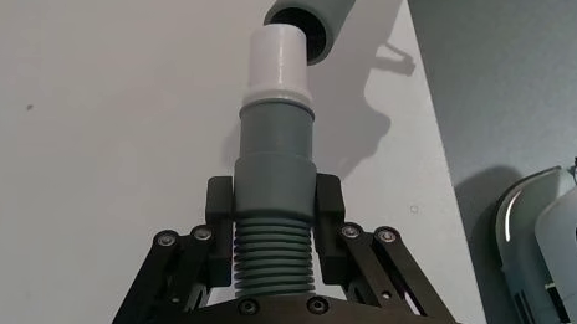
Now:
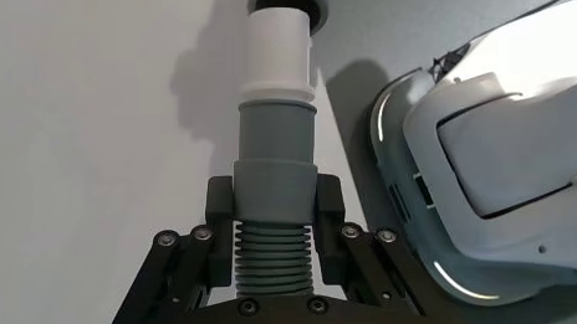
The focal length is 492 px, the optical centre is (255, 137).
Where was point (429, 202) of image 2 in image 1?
[564, 320]
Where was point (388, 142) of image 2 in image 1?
[516, 243]
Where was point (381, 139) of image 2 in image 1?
[507, 240]
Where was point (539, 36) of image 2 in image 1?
out of view
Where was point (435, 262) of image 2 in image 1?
out of view
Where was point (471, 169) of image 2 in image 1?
out of view
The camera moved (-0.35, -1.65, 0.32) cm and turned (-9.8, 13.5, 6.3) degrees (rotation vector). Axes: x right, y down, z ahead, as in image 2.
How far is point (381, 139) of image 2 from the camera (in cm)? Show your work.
Match in image 1: (507, 240)
Lens distortion: small
Corrected for the turn = (507, 240) rotated by (9.8, -13.5, -6.3) degrees = (376, 130)
Shift in y = 130 - 139 = -9 px, too small to triangulate
Estimated depth ≈ 96.5 cm
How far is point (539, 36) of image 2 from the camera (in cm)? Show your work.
Match in image 1: out of view, so can't triangulate
Estimated depth ≈ 86.1 cm
